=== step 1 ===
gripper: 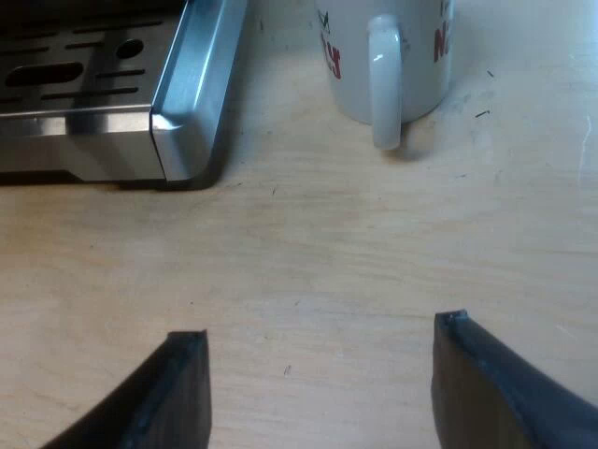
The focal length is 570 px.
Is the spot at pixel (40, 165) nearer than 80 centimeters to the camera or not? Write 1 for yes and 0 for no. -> 1
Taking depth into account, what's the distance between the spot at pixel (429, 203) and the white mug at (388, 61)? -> 8.5 centimeters.
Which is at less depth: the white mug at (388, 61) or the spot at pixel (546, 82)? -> The white mug at (388, 61).
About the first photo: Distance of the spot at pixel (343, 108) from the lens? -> 37.3 centimeters.
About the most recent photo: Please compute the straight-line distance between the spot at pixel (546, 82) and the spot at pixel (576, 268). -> 13.6 centimeters.
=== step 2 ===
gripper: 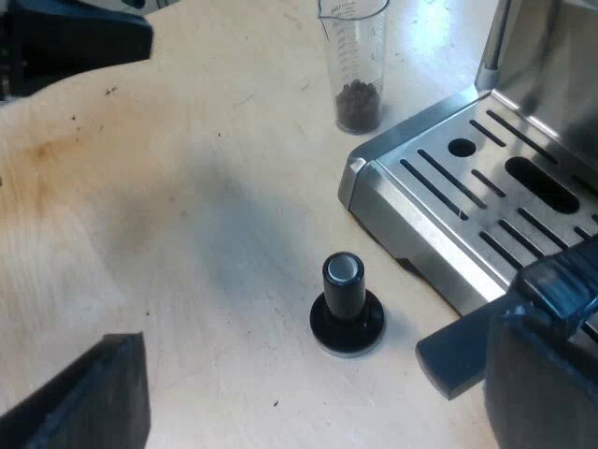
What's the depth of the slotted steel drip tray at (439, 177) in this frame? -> 38.5 centimeters.
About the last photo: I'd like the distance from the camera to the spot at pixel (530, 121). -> 40.6 centimeters.
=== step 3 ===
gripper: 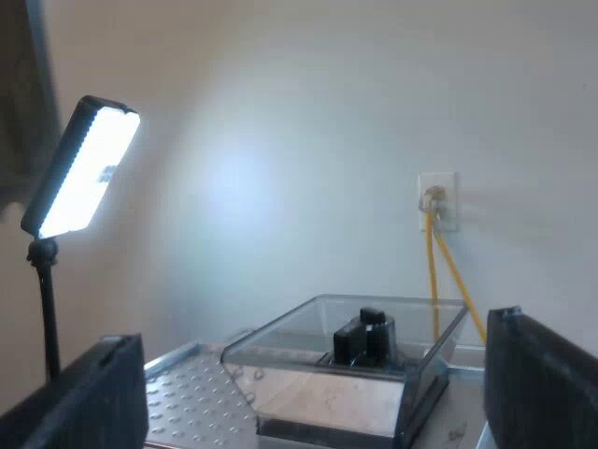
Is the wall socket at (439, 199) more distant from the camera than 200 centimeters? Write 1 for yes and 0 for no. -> 0
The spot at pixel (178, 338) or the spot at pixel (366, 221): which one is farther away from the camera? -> The spot at pixel (178, 338).
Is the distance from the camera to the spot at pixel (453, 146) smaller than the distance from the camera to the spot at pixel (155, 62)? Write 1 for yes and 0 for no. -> 1
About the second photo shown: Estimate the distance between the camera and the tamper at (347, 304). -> 34.7 centimeters.
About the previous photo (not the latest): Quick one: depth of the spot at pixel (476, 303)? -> 34.6 centimeters.
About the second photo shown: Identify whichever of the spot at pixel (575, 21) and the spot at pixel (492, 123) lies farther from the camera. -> The spot at pixel (492, 123).
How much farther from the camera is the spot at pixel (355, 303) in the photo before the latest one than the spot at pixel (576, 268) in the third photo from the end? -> 5.8 centimeters.
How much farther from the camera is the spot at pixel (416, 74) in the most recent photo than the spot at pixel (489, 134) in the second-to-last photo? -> 76.2 centimeters.
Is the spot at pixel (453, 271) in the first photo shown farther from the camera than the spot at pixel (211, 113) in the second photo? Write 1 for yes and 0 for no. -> 0
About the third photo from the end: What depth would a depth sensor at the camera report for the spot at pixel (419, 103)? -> 35.5 centimeters.
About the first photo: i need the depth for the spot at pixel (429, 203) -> 32.9 centimeters.
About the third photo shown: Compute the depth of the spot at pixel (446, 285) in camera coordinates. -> 117.5 centimeters.
